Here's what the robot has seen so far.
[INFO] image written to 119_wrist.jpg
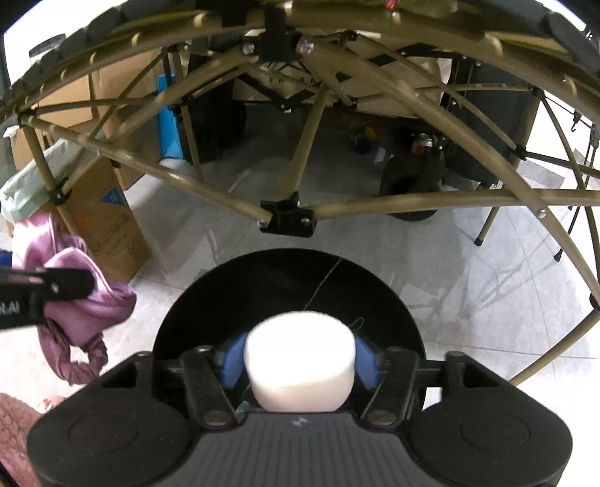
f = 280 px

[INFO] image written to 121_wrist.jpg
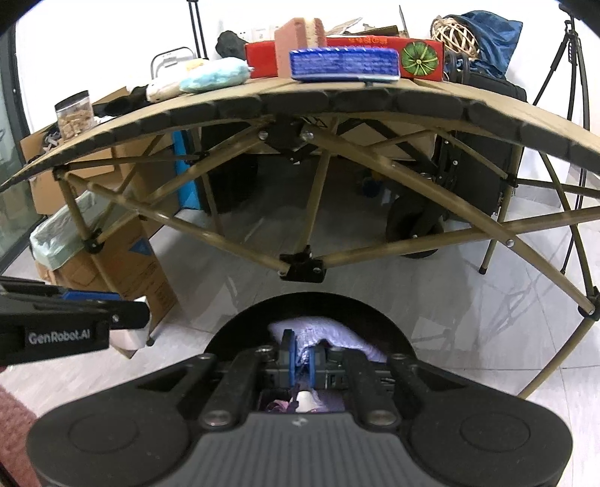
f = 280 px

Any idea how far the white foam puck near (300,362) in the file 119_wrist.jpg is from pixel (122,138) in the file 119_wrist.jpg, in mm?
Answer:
~269 mm
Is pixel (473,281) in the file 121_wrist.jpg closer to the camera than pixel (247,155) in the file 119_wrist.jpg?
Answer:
yep
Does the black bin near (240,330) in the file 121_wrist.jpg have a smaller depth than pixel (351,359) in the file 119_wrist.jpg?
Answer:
nope
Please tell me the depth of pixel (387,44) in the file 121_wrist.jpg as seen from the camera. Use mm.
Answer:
~305 mm
